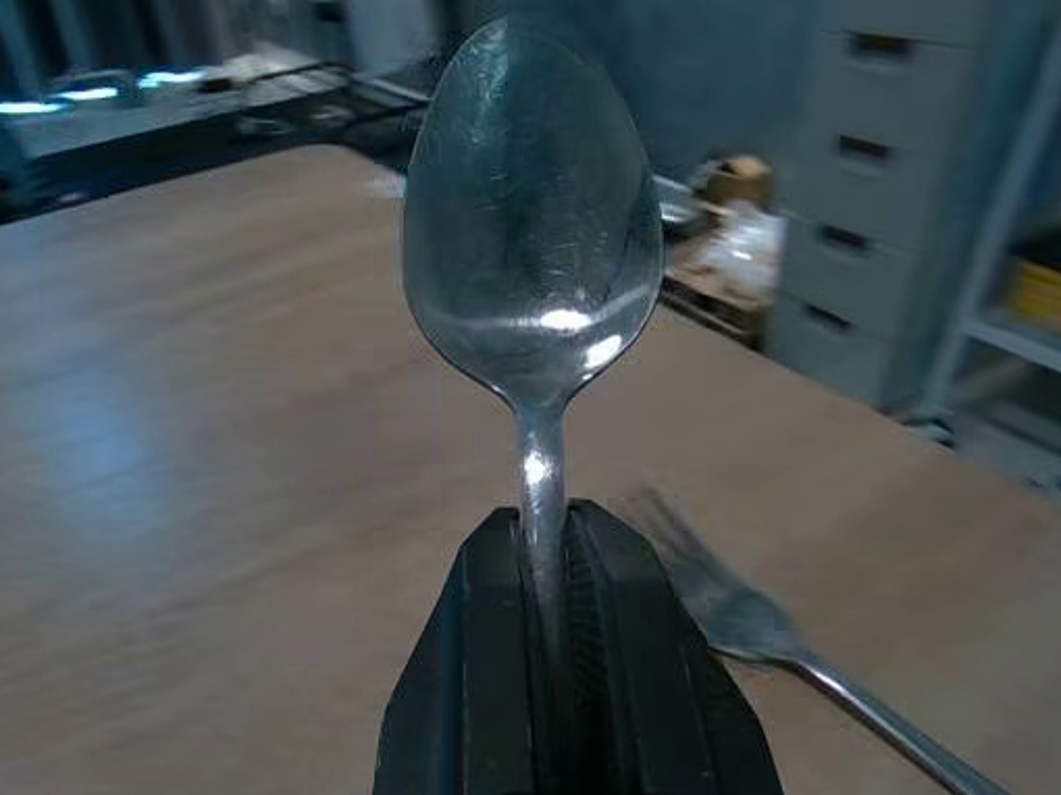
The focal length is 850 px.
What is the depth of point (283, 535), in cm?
23.2
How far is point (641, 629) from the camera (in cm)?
7.9
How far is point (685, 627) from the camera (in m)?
0.08
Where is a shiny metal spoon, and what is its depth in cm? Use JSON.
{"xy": [531, 207], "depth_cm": 12.4}
